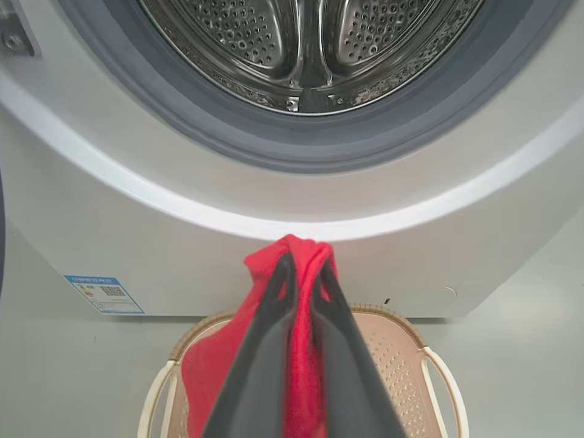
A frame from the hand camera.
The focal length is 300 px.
Question: Please tell me the depth of the blue sticker @ (103, 294) as seen from the camera.
Answer: approx. 39.4 cm

Question: Please tell me the depth of the spot at (204, 232) as seen from the camera.
Answer: approx. 29.7 cm

Question: Please tell me the depth of the spot at (439, 79) as seen from the camera.
Answer: approx. 22.9 cm

Question: Please tell me the depth of the spot at (531, 316) as seen from the camera.
Answer: approx. 49.2 cm

Question: Please tell me the depth of the spot at (510, 95) as seen from the camera.
Answer: approx. 21.8 cm

Question: Please tell me the depth of the spot at (554, 295) as seen from the camera.
Answer: approx. 52.4 cm

